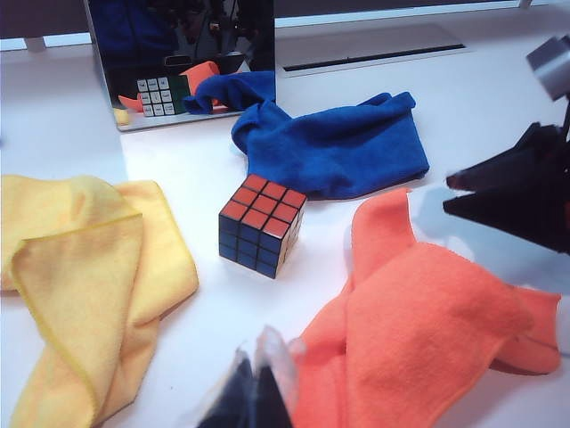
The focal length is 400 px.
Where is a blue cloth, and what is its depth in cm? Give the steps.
Location: (343, 152)
Edges: (245, 154), (420, 142)
Size in pixels = √((420 - 245)² + (154 - 142)²) = 175 px
True size ≈ 20.9 cm
Depth = focal length · true size / size in pixels = 400 · 20.9 / 175 = 47.8 cm
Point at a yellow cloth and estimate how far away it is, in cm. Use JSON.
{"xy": [98, 260], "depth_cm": 31.8}
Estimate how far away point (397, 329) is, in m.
0.28
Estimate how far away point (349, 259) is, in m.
0.38
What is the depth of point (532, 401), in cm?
31.4
